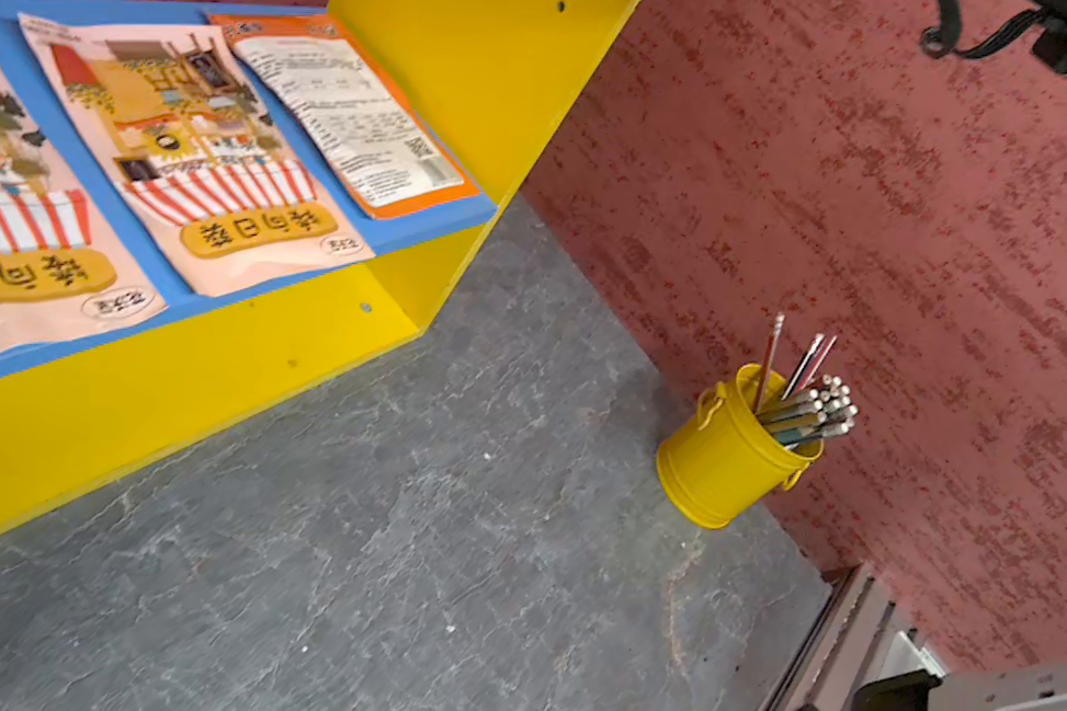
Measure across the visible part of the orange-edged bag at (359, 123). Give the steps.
Actual span ≈ 17.0 cm
Opposite edges: (270, 15), (429, 208)
Apparent span = √((429 − 270)² + (208 − 15)²) = 250 px
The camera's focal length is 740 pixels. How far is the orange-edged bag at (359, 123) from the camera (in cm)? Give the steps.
Depth = focal length × actual span ÷ apparent span = 740 × 17.0 ÷ 250 = 50.3 cm
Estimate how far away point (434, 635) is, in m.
0.47
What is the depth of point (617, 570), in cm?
58.5
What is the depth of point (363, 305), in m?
0.59
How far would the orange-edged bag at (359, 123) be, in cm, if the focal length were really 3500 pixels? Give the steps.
Depth = focal length × actual span ÷ apparent span = 3500 × 17.0 ÷ 250 = 238.0 cm
